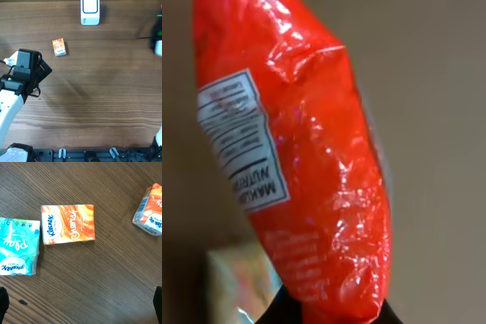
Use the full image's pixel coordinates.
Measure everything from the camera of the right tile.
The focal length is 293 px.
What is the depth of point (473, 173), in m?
0.401
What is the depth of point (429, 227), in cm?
41.8
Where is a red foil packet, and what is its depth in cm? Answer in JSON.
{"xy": [306, 171], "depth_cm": 6.2}
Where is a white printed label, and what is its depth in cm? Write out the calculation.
Location: (239, 135)
Edges: (218, 81), (264, 208)
Apparent size = sqrt((264 - 218)^2 + (208 - 81)^2) = 135 px
Real size ≈ 3.0 cm
Depth = focal length * real size / apparent size = 293 * 3.0 / 135 = 6.5 cm
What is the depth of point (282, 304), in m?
0.062
